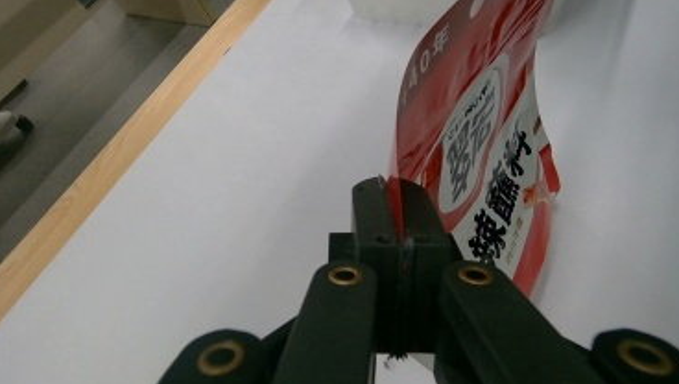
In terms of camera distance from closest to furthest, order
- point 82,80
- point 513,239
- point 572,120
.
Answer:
1. point 513,239
2. point 572,120
3. point 82,80

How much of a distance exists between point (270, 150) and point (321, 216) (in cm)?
9.5

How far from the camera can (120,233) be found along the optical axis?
0.38 m

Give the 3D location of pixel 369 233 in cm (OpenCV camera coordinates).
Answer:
(0.7, 0.9, 8.6)

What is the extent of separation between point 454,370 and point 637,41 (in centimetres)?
38.6

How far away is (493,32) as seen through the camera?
129 mm

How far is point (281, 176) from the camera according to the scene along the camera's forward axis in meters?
0.36

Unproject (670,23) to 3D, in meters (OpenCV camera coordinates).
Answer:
(0.283, -0.144, 0.336)

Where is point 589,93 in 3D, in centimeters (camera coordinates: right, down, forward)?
(20.4, -8.1, 32.2)

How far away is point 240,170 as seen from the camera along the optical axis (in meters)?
0.38

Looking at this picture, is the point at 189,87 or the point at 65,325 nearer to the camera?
the point at 65,325

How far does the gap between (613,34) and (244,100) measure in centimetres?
35.5

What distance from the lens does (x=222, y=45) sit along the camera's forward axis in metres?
0.53

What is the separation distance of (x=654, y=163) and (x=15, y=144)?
197.8cm

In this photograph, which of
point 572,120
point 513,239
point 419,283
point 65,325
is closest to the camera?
point 419,283

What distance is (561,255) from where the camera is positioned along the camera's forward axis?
26.2 centimetres

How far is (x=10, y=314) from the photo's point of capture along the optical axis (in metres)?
0.36

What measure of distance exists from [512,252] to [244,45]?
0.40 metres

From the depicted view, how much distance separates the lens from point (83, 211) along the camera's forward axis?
0.43 metres

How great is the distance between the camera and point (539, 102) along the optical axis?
12.91 inches

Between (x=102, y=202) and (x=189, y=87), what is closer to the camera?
(x=102, y=202)

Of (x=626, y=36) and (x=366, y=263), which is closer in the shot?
(x=366, y=263)

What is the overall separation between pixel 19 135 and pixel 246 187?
1722mm
